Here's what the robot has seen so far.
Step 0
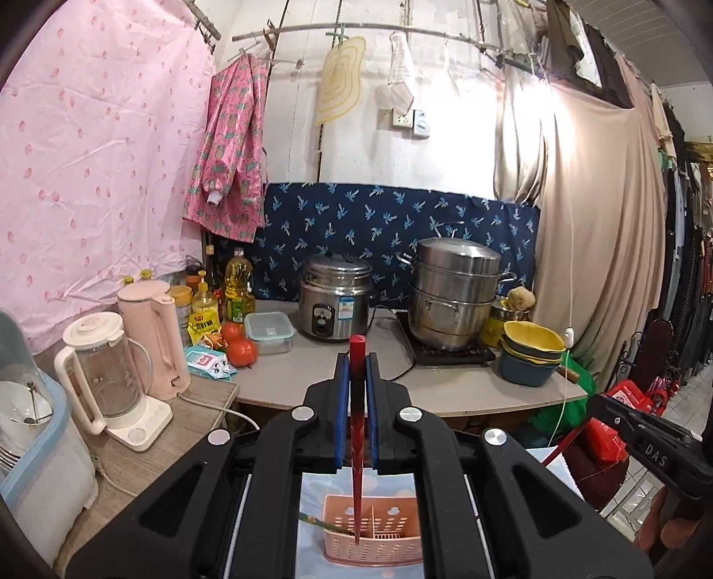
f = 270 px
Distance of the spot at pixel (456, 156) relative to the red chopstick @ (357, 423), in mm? 1253
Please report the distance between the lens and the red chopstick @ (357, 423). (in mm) 117
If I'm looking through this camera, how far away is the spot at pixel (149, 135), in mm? 548
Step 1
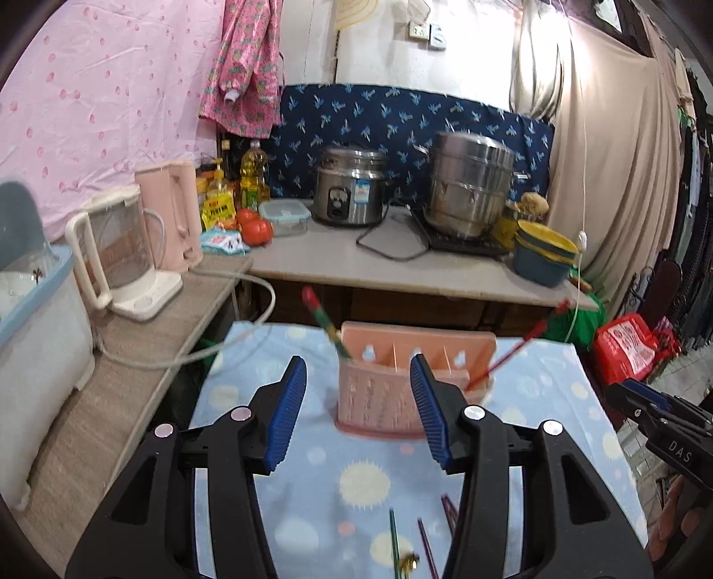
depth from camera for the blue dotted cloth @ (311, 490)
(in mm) 259
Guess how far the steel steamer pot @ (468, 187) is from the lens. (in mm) 699
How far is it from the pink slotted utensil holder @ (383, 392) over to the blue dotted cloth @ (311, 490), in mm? 153
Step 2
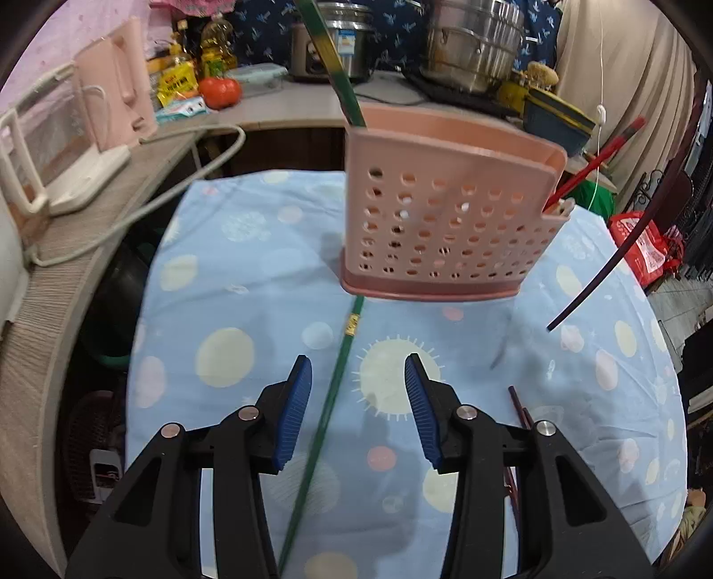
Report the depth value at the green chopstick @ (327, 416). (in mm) 178
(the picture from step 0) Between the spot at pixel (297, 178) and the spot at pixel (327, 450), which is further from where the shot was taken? spot at pixel (297, 178)
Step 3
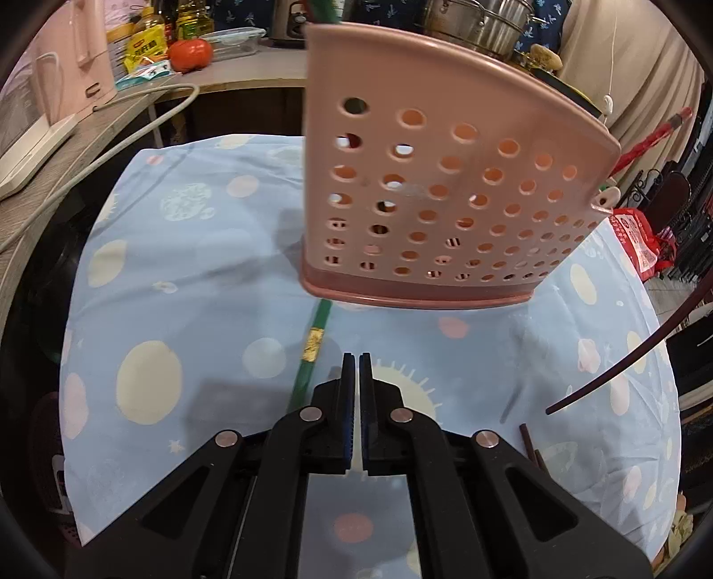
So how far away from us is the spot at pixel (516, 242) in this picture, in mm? 128
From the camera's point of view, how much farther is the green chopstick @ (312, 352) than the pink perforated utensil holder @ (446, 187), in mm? 50
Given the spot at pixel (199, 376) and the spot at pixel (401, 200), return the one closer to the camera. spot at pixel (401, 200)
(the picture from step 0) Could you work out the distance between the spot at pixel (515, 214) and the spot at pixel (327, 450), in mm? 1230
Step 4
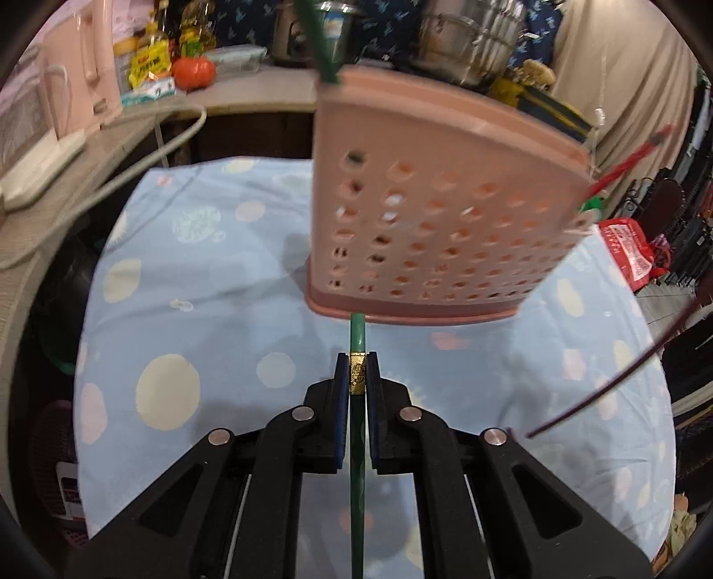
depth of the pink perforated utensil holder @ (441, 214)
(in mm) 119
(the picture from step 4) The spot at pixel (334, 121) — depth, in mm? 85
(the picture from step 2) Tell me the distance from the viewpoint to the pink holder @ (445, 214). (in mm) 168
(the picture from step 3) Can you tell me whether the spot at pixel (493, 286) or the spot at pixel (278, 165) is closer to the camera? spot at pixel (493, 286)
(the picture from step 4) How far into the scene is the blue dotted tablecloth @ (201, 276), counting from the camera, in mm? 191
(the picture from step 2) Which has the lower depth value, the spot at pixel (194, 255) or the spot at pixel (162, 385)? spot at pixel (162, 385)
